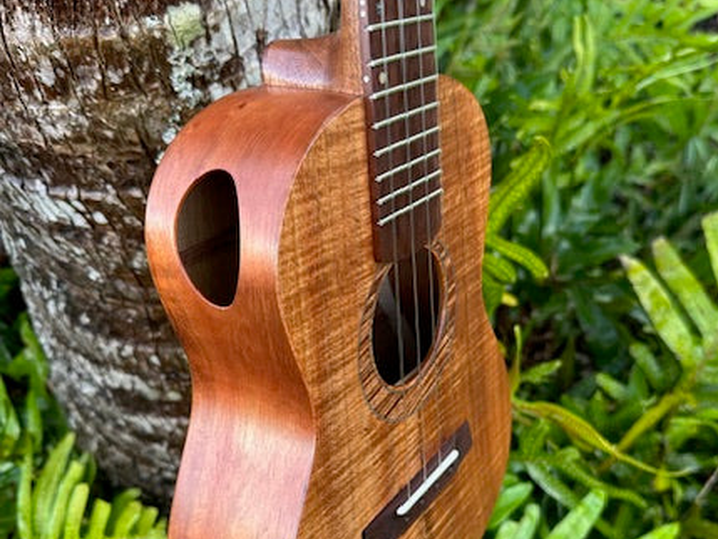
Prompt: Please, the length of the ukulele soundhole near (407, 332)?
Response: 9.2 cm

